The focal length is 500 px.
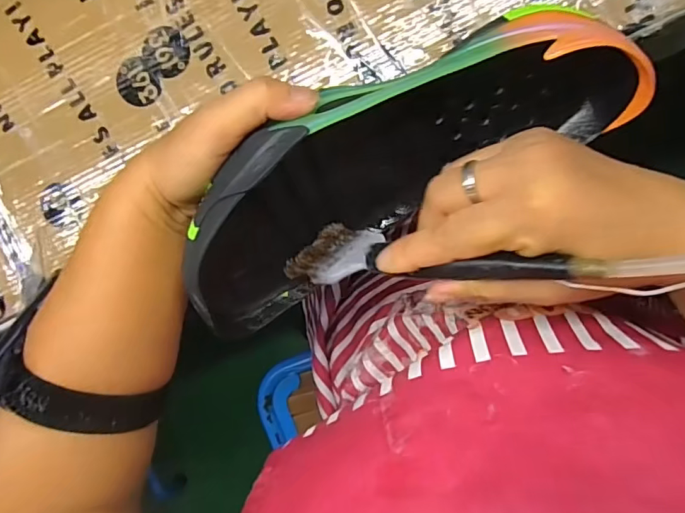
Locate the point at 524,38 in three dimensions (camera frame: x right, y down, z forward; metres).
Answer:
(0.088, -0.105, 0.239)

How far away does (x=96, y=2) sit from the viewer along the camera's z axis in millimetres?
349

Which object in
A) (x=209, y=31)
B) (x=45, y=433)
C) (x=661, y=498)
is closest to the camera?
(x=661, y=498)

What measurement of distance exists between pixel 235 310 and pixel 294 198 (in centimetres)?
7.4

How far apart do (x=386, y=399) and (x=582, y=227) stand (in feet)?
0.383

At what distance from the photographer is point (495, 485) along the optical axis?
17.9 cm

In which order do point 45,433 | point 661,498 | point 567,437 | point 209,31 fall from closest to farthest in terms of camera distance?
point 661,498 → point 567,437 → point 45,433 → point 209,31

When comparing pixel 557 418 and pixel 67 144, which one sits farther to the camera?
pixel 67 144

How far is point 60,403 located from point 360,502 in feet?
0.513

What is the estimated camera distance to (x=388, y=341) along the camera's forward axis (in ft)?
1.157

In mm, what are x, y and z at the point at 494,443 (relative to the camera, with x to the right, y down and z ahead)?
(59, 73, 194)

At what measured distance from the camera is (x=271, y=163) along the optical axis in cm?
23.3

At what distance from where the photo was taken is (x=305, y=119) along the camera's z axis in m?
0.232

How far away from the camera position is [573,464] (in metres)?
0.179

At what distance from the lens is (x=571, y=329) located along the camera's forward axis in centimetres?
24.3

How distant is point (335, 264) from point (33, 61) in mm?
278

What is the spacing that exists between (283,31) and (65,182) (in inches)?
7.73

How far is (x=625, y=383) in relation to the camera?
0.202 m

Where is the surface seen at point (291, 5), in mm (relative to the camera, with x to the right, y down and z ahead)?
(-35, -171, 338)

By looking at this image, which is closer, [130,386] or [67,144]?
[130,386]

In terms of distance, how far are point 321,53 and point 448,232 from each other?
19.5 cm

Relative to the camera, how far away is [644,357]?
0.702 feet

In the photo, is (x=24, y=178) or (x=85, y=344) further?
(x=24, y=178)
